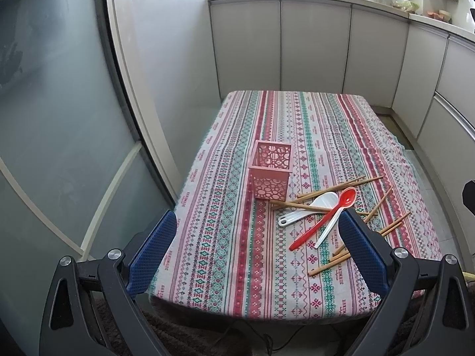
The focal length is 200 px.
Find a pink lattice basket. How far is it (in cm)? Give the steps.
Position in the image: (275, 181)
Opposite edges: (267, 199), (273, 141)
Span in the image = sqrt((273 - 267)**2 + (199 - 141)**2) = 58 px
True span ~ 11.9 cm
Distance from the camera = focal length * true span / span in the image = 200 * 11.9 / 58 = 41.0 cm
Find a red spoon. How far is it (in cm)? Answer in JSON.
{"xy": [346, 198], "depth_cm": 40.2}
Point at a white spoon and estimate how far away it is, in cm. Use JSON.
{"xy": [328, 199], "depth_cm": 41.0}
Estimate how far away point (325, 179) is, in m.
0.46
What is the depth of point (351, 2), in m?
0.81
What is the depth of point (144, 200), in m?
0.42
